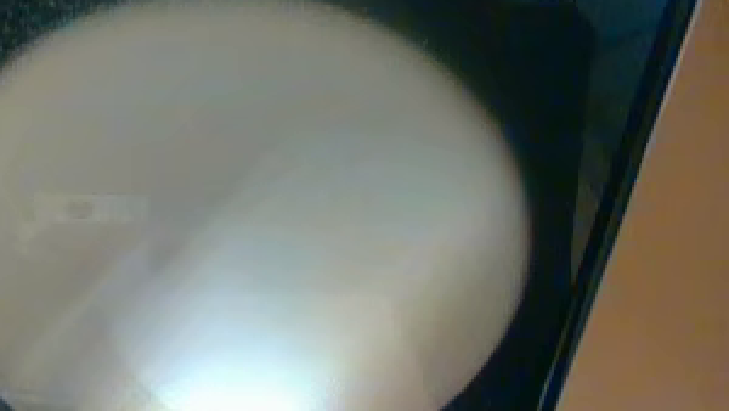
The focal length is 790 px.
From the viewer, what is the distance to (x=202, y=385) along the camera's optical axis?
0.258ft

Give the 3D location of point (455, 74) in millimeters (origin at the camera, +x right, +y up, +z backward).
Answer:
(7, 11, -67)

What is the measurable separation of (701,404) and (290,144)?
1.00 m

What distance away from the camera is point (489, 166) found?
71mm

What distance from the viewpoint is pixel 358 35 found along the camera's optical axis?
64mm

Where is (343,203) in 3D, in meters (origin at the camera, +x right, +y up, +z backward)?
(-0.002, 0.000, -0.071)

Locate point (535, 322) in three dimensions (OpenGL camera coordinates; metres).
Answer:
(0.016, -0.011, -0.080)

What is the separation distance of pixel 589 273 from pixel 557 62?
0.071 feet

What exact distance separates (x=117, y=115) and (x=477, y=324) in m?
0.04

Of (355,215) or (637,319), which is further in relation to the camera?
(637,319)

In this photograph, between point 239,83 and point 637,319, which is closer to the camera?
point 239,83

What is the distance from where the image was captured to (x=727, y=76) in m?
0.94

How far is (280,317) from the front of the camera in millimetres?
76

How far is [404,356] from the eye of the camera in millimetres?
80

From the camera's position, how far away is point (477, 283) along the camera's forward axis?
0.08 meters

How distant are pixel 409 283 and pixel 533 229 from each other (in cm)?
1.2

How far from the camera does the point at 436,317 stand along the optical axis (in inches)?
3.06

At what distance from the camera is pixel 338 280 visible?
0.244ft
